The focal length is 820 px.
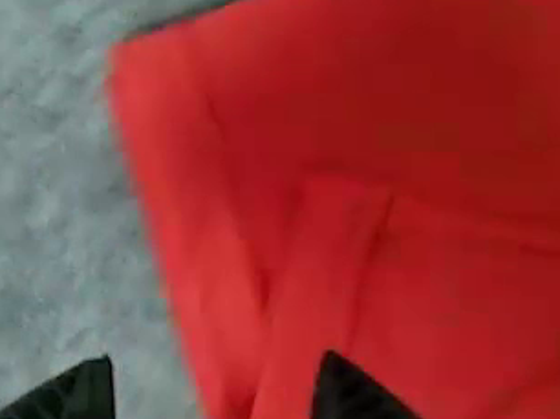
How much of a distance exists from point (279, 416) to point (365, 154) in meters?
0.061

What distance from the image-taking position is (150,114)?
0.186 meters

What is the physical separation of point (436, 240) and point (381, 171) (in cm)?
1.9

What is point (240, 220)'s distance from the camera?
186 millimetres

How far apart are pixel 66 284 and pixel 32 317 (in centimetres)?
1.2

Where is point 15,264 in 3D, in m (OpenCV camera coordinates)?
(-0.063, 0.013, 0.191)

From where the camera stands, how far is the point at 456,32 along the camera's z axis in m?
0.186

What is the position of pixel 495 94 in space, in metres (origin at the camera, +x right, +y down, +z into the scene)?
(0.045, -0.024, 0.185)

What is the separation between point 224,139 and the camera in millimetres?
186

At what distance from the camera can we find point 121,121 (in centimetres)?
18.7

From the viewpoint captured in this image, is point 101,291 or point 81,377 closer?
point 81,377

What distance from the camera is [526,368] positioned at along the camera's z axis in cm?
18.2

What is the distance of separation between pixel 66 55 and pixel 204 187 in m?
0.046

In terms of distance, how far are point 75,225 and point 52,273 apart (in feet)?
0.042

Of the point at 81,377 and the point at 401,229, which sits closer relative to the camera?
the point at 81,377

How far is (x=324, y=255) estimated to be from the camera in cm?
18.4

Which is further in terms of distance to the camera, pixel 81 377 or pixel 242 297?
pixel 242 297

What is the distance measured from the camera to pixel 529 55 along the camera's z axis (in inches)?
7.30

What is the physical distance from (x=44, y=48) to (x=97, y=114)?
0.067 ft

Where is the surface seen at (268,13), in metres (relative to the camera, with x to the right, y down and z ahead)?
(-0.003, -0.043, 0.187)

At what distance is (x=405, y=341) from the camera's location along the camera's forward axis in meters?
0.184
